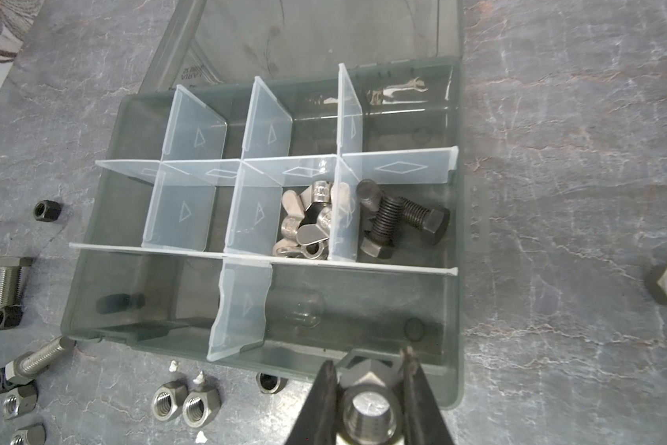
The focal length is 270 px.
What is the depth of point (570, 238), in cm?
18.2
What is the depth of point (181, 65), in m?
0.285
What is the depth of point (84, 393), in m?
0.249
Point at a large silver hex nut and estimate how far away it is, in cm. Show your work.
Location: (202, 404)
Endpoints: (193, 391), (210, 421)
Span in pixels = sqrt((210 - 193)^2 + (421 - 391)^2) = 34 px
True span: about 2.5 cm
Distance from the camera = focal length * true span / span in pixels = 270 * 2.5 / 34 = 19.9 cm
